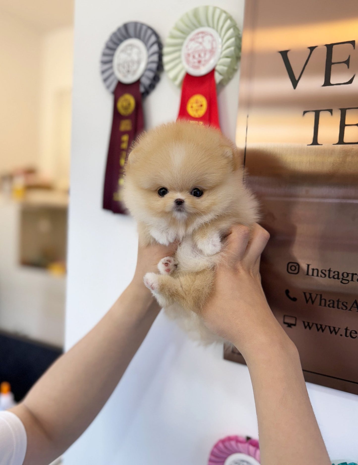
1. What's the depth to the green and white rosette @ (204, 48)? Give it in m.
Roughly 0.558 m
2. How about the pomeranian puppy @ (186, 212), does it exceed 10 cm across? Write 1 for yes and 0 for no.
1
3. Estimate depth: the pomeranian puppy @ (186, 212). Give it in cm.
Roughly 47.1 cm
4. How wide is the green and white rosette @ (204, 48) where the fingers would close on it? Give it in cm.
Roughly 10.7 cm
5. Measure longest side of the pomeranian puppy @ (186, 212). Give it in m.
Roughly 0.236 m
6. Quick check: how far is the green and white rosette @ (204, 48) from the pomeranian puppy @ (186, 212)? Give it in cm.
Roughly 23.1 cm
